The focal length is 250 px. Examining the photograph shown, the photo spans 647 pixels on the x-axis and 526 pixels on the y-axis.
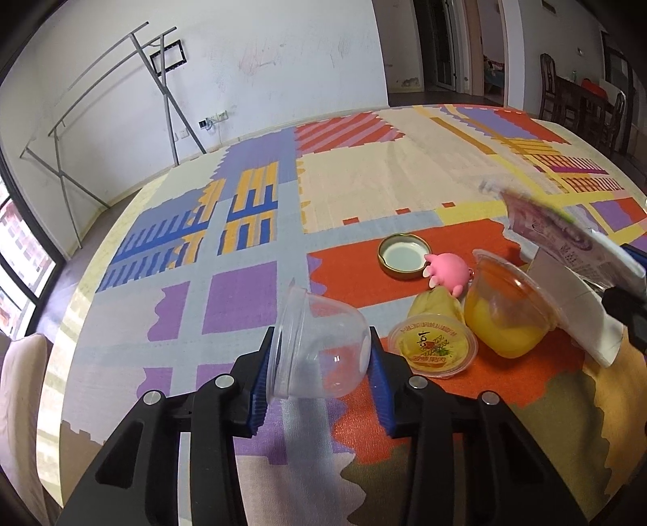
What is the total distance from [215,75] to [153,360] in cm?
224.1

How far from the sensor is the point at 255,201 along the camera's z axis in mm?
282

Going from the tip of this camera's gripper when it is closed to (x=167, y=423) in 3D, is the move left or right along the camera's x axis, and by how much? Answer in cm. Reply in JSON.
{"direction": "left", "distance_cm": 5.0}

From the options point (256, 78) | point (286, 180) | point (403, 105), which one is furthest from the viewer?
point (403, 105)

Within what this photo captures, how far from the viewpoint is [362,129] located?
0.396 metres

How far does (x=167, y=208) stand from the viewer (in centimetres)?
33.8

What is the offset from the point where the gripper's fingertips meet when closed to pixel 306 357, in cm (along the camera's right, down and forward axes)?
(-0.6, -0.2, -3.5)

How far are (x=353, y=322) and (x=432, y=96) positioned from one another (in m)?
3.512

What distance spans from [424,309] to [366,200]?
152 millimetres

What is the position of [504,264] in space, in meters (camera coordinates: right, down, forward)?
(0.088, -0.004, 0.097)

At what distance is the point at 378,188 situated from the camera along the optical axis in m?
0.253

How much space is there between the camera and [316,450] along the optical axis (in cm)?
10.9

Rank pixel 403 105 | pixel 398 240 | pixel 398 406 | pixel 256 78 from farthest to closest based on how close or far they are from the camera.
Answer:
pixel 403 105 > pixel 256 78 > pixel 398 240 > pixel 398 406

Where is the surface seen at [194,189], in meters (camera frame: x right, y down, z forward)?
(-0.212, -0.138, 0.358)

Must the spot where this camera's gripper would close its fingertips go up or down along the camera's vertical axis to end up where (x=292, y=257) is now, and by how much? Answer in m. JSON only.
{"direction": "up", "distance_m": 0.048}

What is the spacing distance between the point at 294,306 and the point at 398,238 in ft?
0.393

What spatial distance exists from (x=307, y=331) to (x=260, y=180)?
0.911 ft

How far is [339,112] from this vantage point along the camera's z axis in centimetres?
187.0

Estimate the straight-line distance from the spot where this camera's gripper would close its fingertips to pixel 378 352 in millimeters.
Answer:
41

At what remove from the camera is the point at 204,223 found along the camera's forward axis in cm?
27.6

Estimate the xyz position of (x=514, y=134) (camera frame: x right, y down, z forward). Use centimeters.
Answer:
(39.4, -28.3, 33.3)

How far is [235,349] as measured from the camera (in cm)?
15.9

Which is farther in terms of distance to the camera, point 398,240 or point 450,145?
point 450,145

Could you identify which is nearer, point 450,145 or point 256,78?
point 450,145

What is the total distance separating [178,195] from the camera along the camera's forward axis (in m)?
0.364

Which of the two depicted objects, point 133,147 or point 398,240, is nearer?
point 398,240

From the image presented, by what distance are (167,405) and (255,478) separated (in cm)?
8.0
